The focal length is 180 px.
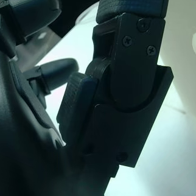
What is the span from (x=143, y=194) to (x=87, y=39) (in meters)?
0.299

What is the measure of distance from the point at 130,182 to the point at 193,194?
0.161 feet

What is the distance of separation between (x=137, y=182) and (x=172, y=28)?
13.2 cm

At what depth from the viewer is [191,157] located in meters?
0.162

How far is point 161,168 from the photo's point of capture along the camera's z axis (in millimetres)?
168

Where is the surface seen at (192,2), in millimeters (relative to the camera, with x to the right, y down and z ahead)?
(37, -38, 80)

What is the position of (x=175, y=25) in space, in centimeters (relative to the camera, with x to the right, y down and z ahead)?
(3.7, -3.5, 9.6)

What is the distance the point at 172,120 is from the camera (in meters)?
0.188

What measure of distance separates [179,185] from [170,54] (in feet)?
0.339

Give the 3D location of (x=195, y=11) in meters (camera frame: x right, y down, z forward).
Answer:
(0.040, -0.036, 0.082)

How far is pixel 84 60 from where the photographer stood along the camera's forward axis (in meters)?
0.332

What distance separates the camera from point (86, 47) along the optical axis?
0.357 meters

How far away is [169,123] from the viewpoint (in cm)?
18.8

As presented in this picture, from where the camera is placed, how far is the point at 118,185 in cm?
17.7

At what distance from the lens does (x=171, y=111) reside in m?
0.195

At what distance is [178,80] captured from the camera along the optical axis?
0.455 feet

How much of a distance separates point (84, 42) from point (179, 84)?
0.266 m
